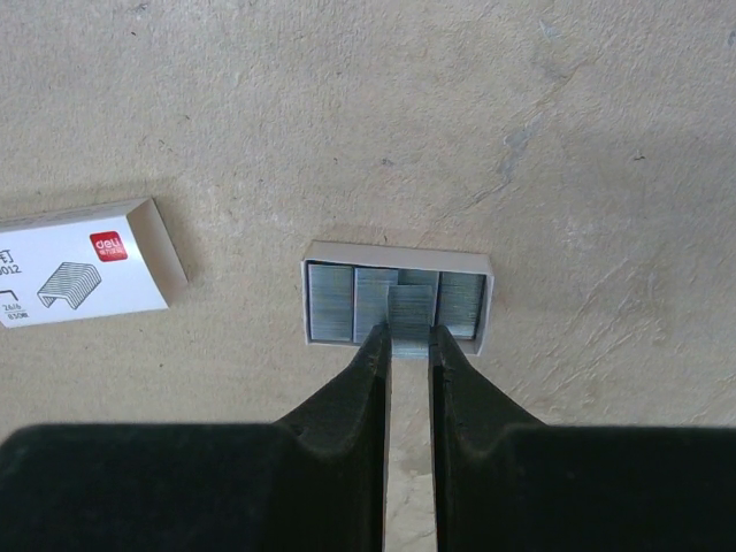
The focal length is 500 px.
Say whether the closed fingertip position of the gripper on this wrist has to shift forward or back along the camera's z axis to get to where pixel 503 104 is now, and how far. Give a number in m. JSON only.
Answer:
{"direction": "back", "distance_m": 0.019}

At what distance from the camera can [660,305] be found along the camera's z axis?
0.153m

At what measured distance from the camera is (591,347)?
0.163 m

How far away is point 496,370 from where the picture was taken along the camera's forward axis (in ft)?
0.565

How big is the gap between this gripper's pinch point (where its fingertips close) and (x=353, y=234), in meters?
0.035

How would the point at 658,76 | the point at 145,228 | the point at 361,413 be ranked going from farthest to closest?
the point at 145,228, the point at 658,76, the point at 361,413

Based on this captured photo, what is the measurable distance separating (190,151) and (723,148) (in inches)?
5.84

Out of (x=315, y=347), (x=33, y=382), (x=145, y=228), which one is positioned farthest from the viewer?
(x=33, y=382)

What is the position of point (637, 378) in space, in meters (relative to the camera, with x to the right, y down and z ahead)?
(0.096, 0.037, 0.168)

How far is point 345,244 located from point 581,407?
0.106 meters

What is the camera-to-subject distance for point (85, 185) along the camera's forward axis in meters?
0.154

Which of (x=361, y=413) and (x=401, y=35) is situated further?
(x=401, y=35)

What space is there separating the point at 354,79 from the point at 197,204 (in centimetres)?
6.0

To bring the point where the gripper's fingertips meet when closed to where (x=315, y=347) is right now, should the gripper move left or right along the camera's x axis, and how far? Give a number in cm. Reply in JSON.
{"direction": "left", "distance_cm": 3.1}

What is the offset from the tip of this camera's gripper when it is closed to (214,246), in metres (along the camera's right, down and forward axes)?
(-0.060, -0.027, 0.011)

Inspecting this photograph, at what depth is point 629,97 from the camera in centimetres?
12.5

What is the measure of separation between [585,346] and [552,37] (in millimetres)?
98

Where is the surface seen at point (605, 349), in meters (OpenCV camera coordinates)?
(0.081, 0.025, 0.163)

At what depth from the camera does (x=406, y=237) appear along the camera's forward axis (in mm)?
151

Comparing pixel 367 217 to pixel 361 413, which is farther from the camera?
pixel 367 217

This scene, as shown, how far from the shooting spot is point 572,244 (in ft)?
0.480

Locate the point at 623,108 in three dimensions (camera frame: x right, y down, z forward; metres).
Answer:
(0.068, -0.044, 0.127)

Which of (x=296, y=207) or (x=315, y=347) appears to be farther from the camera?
(x=315, y=347)

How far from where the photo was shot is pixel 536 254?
0.149 metres

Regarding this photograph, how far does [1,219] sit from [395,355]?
0.127 m

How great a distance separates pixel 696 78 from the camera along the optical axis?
121 mm
